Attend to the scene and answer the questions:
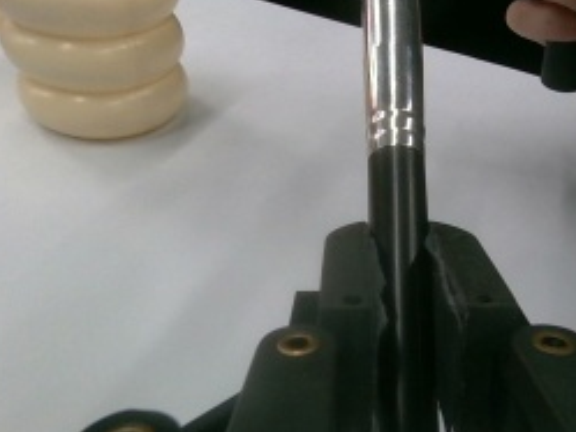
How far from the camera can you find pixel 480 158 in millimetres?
353

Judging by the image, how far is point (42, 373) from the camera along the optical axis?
0.209 meters

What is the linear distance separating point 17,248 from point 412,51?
0.751ft

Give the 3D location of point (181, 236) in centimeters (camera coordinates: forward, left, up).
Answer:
(27.3, 5.5, -1.1)

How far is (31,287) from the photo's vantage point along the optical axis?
24.2 centimetres

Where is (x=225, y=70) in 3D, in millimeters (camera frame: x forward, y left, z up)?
(430, 50, 121)

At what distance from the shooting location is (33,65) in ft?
1.007

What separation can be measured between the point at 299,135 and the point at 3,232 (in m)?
0.187

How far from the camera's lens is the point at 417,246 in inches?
3.41

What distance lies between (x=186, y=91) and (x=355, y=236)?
0.982ft

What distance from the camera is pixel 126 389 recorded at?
20.4cm

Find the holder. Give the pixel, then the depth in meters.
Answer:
(91, 54), 0.298 meters

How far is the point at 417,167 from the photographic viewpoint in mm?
91

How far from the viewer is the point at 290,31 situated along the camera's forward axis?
19.91 inches

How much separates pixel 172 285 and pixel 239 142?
0.435 ft

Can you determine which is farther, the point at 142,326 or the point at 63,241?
the point at 63,241

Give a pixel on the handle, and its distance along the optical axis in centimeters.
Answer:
(396,130), 9.3 centimeters

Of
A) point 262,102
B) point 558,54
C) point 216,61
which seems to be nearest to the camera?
point 558,54

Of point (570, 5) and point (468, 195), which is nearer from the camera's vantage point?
point (570, 5)
